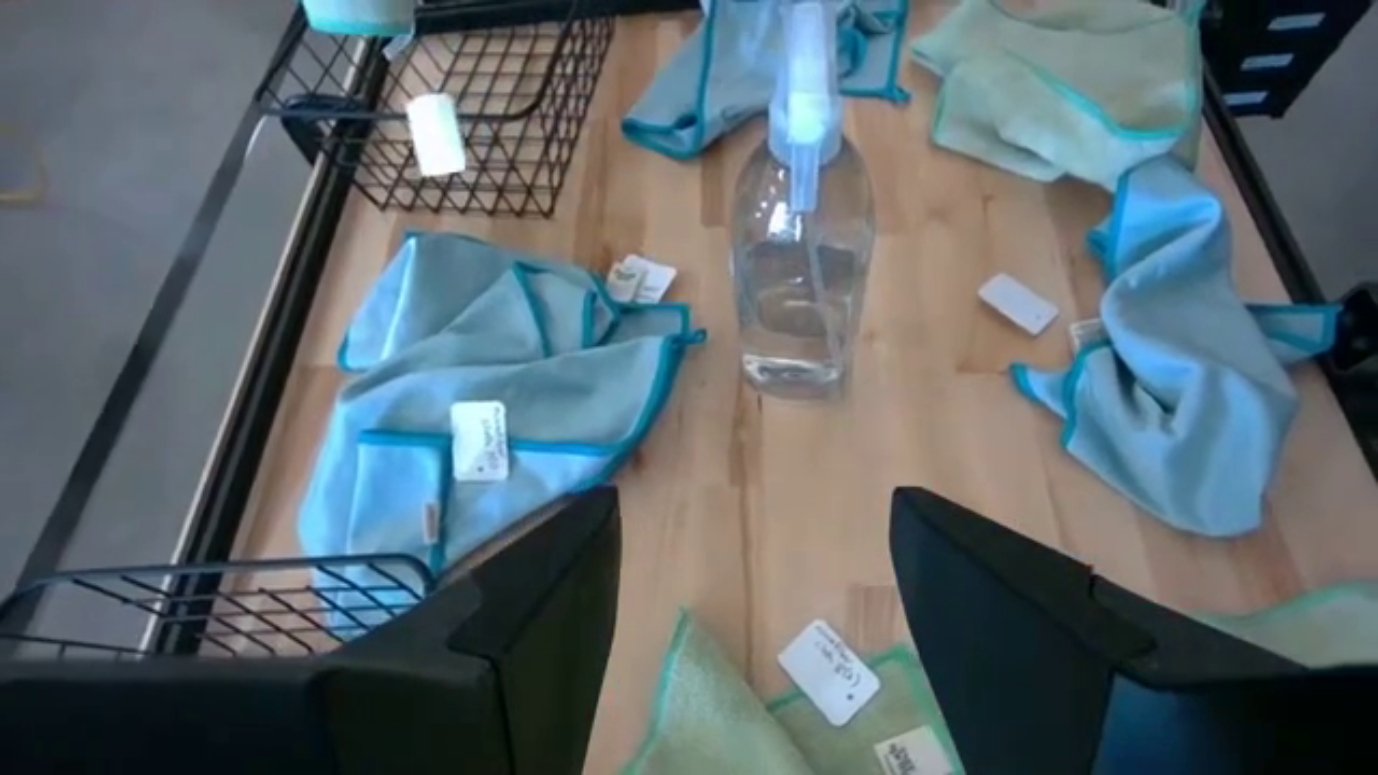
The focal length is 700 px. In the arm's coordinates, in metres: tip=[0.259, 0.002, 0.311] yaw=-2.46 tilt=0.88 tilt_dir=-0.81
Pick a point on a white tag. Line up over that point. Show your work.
White tag: pixel (821, 664)
Where the gripper would land: (774, 715)
Error right in the picture: about 0.028 m
Error up in the picture: about 0.028 m
Picture right, in the arm's axes = (cos(yaw), sin(yaw)) = (cos(-2.46), sin(-2.46)) = (-0.777, -0.630)
Picture up, in the arm's axes = (-sin(yaw), cos(yaw)) = (0.630, -0.777)
Move = error right * picture right + error up * picture up = 0.028 * (-0.777, -0.630) + 0.028 * (0.630, -0.777) = (-0.004, -0.039) m
Target = tip + move = (0.259, 0.002) + (-0.004, -0.039) = (0.255, -0.037) m
Length of the move = sqrt((-0.004)^2 + (-0.039)^2) = 0.039 m
Lined up before the move (within 0.02 m)? 0.039 >= 0.02, so no
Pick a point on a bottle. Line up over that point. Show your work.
Bottle: pixel (802, 203)
Where the gripper would land: (774, 715)
Error right in the picture: about 0.024 m
Error up in the picture: about 0.179 m
Picture right, in the arm's axes = (cos(yaw), sin(yaw)) = (cos(-2.46), sin(-2.46)) = (-0.777, -0.630)
Picture up, in the arm's axes = (-sin(yaw), cos(yaw)) = (0.630, -0.777)
Move = error right * picture right + error up * picture up = 0.024 * (-0.777, -0.630) + 0.179 * (0.630, -0.777) = (0.094, -0.154) m
Target = tip + move = (0.259, 0.002) + (0.094, -0.154) = (0.353, -0.152) m
Length of the move = sqrt(0.094^2 + (-0.154)^2) = 0.180 m
Lined up before the move (within 0.02 m)? 0.180 >= 0.02, so no
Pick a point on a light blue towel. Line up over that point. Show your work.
Light blue towel: pixel (1170, 399)
Where the gripper would land: (774, 715)
Error right in the picture: about 0.243 m
Error up in the picture: about 0.162 m
Picture right, in the arm's axes = (cos(yaw), sin(yaw)) = (cos(-2.46), sin(-2.46)) = (-0.777, -0.630)
Picture up, in the arm's axes = (-sin(yaw), cos(yaw)) = (0.630, -0.777)
Move = error right * picture right + error up * picture up = 0.243 * (-0.777, -0.630) + 0.162 * (0.630, -0.777) = (-0.087, -0.279) m
Target = tip + move = (0.259, 0.002) + (-0.087, -0.279) = (0.172, -0.277) m
Length of the move = sqrt((-0.087)^2 + (-0.279)^2) = 0.292 m
Lined up before the move (within 0.02 m)? 0.292 >= 0.02, so no
